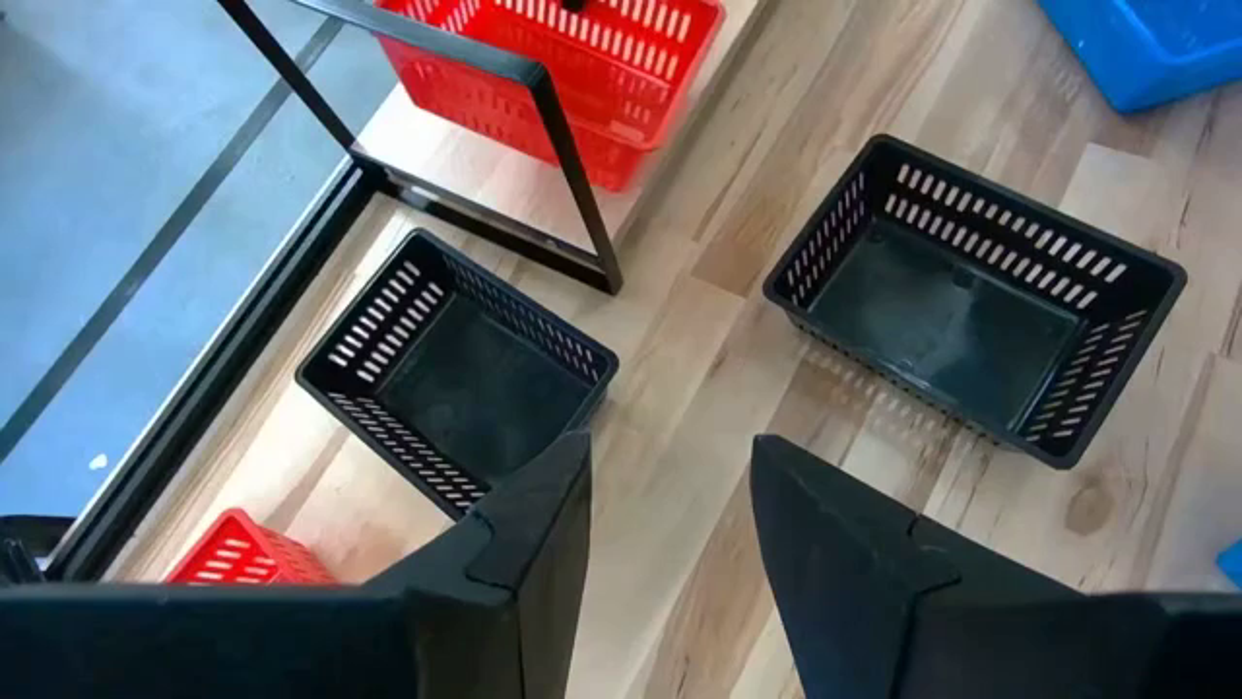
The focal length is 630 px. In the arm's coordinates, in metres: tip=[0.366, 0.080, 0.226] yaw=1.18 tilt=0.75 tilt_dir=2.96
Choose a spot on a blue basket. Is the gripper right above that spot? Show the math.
Blue basket: pixel (1157, 47)
Where the gripper would land: (736, 560)
Gap right in the image ~ 0.234 m
Gap up in the image ~ 0.246 m
Image right, in the arm's axes = (cos(yaw), sin(yaw)) = (cos(1.18), sin(1.18)) = (0.381, 0.925)
Image up, in the arm's axes = (-sin(yaw), cos(yaw)) = (-0.925, 0.381)
Move = gap right * image right + gap up * image up = 0.234 * (0.381, 0.925) + 0.246 * (-0.925, 0.381) = (-0.138, 0.310) m
Target = tip + move = (0.366, 0.080) + (-0.138, 0.310) = (0.228, 0.390) m
Length of the move = sqrt((-0.138)**2 + 0.310**2) = 0.339 m
Lined up (within 0.02 m)? 0.339 >= 0.02, so no
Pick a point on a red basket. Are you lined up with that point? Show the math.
Red basket: pixel (623, 49)
Where the gripper would land: (736, 560)
Gap right in the image ~ -0.044 m
Gap up in the image ~ 0.283 m
Image right, in the arm's axes = (cos(yaw), sin(yaw)) = (cos(1.18), sin(1.18)) = (0.381, 0.925)
Image up, in the arm's axes = (-sin(yaw), cos(yaw)) = (-0.925, 0.381)
Move = gap right * image right + gap up * image up = -0.044 * (0.381, 0.925) + 0.283 * (-0.925, 0.381) = (-0.279, 0.067) m
Target = tip + move = (0.366, 0.080) + (-0.279, 0.067) = (0.087, 0.147) m
Length of the move = sqrt((-0.279)**2 + 0.067**2) = 0.287 m
Lined up (within 0.02 m)? 0.287 >= 0.02, so no
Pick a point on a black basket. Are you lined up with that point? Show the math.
Black basket: pixel (967, 290)
Where the gripper would land: (736, 560)
Gap right in the image ~ 0.139 m
Gap up in the image ~ 0.144 m
Image right, in the arm's axes = (cos(yaw), sin(yaw)) = (cos(1.18), sin(1.18)) = (0.381, 0.925)
Image up, in the arm's axes = (-sin(yaw), cos(yaw)) = (-0.925, 0.381)
Move = gap right * image right + gap up * image up = 0.139 * (0.381, 0.925) + 0.144 * (-0.925, 0.381) = (-0.080, 0.183) m
Target = tip + move = (0.366, 0.080) + (-0.080, 0.183) = (0.286, 0.263) m
Length of the move = sqrt((-0.080)**2 + 0.183**2) = 0.200 m
Lined up (within 0.02 m)? 0.200 >= 0.02, so no
